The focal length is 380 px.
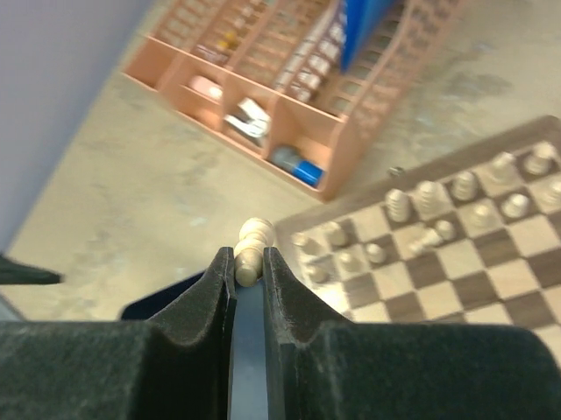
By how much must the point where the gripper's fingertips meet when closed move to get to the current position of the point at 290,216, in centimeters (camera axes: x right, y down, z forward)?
(2.3, -1.0, 27.2)

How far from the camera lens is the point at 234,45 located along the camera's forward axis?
0.547 meters

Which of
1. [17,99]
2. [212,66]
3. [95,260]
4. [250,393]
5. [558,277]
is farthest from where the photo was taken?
[17,99]

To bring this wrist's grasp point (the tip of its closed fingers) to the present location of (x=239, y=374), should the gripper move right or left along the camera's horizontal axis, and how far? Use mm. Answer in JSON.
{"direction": "left", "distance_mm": 32}

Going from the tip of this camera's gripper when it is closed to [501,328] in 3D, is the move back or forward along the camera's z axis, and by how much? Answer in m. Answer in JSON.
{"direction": "back", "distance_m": 0.114}

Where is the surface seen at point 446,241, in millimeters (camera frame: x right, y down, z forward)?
(151, 29, 359)

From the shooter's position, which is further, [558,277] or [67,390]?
[558,277]

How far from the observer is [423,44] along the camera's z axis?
42.1 cm

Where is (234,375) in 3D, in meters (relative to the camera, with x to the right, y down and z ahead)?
(-0.051, 0.181, 0.407)

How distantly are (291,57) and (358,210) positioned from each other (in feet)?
0.790

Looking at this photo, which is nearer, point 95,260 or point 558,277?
point 558,277

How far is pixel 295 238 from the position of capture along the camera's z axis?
41.1 centimetres

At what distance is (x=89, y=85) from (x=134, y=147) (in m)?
0.188

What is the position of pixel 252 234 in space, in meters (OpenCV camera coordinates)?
(-0.012, 0.011, 0.166)

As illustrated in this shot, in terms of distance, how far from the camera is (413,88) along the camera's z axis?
44.8 cm

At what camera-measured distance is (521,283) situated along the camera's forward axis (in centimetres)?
32.9

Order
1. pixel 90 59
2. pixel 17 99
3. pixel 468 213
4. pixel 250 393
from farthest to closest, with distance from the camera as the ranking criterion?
1. pixel 90 59
2. pixel 17 99
3. pixel 250 393
4. pixel 468 213

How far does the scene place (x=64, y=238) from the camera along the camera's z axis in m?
0.567

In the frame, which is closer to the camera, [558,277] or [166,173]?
[558,277]

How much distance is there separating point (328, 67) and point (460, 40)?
0.152m

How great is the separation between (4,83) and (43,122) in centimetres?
8.2

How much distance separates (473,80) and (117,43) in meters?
0.587

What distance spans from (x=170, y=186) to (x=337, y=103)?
0.249m

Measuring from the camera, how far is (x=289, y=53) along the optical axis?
507 mm

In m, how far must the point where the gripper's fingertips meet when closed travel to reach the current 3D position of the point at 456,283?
0.262

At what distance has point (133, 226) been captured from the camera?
1.729ft

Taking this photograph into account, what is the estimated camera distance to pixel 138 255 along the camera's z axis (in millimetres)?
508
